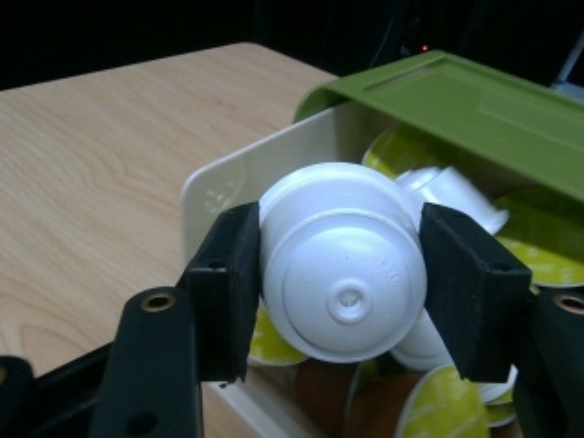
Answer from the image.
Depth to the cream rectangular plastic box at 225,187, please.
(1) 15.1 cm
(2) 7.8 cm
1

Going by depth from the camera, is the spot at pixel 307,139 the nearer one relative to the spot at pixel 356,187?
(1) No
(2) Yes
1

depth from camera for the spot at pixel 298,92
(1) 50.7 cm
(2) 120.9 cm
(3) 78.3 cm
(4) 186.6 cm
1

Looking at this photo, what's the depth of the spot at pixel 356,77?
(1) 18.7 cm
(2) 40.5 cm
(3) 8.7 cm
1

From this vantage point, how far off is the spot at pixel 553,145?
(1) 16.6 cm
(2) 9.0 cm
1

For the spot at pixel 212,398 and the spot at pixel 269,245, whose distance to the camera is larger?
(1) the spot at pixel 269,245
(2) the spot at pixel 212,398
2

